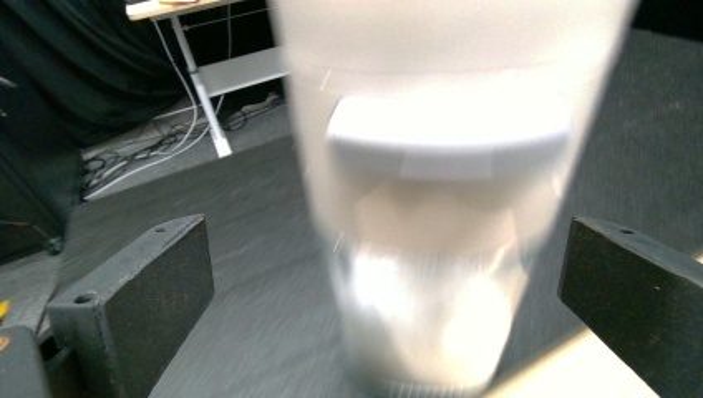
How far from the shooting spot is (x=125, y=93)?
153.8 cm

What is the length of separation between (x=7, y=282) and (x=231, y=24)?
4.180 ft

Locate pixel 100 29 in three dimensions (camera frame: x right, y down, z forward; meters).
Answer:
(-0.985, -0.668, 1.398)

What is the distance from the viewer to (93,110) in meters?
1.520

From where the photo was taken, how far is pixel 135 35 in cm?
146.3

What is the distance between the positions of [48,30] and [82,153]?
505mm

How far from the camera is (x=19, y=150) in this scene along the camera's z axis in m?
1.087

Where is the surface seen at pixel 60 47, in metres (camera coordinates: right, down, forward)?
(-1.105, -0.577, 1.354)

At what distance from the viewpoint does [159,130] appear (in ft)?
5.726

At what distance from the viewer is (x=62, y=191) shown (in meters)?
1.251

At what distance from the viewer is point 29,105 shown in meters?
1.265

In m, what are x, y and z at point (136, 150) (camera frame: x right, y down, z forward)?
(-0.978, -0.224, 1.627)

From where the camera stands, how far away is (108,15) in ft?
4.563

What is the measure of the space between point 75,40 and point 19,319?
1.027 m

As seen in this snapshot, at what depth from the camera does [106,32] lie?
4.647 ft

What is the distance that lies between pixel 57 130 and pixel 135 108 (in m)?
0.308

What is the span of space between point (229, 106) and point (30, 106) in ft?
2.519
